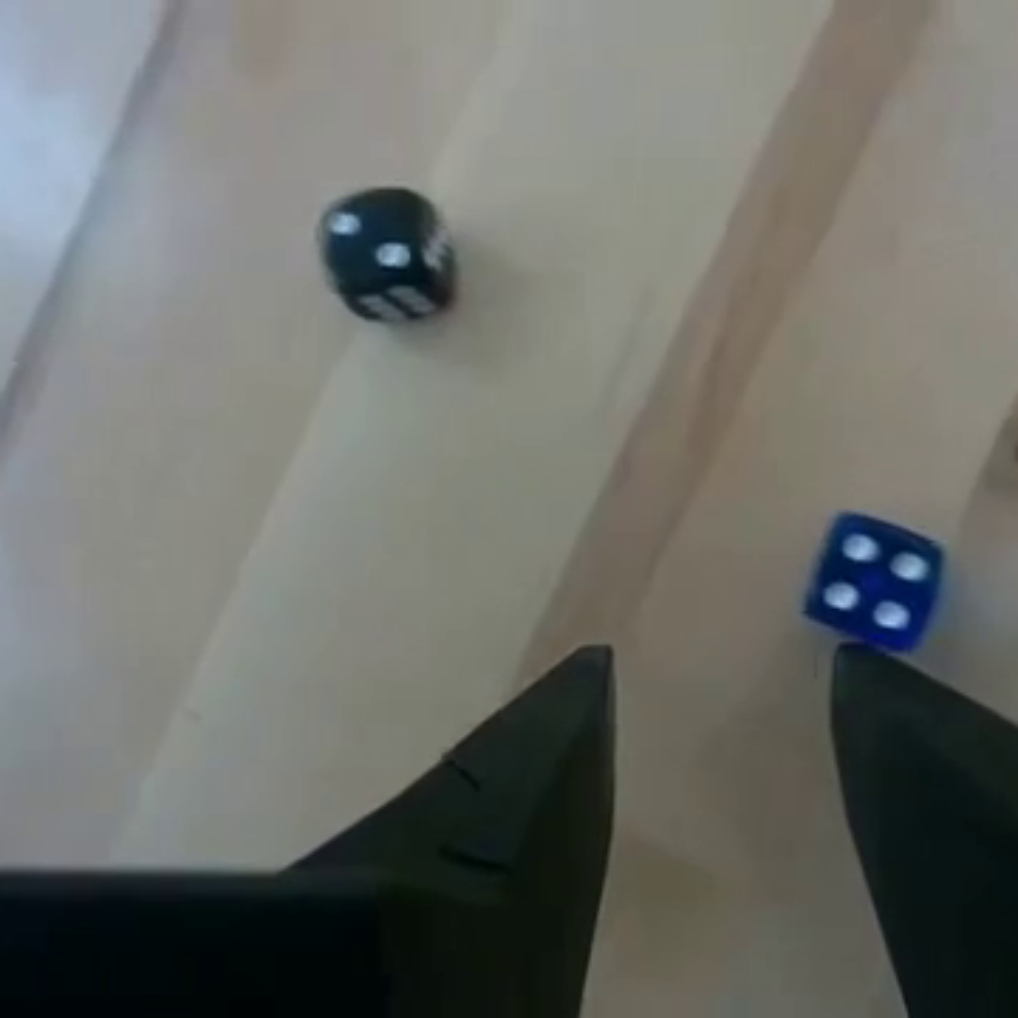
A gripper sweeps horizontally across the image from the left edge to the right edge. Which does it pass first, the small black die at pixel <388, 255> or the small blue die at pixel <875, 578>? The small black die
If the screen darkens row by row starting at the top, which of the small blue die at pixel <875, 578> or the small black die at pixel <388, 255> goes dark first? The small black die
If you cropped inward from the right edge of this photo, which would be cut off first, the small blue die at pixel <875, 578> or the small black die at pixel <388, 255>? The small blue die
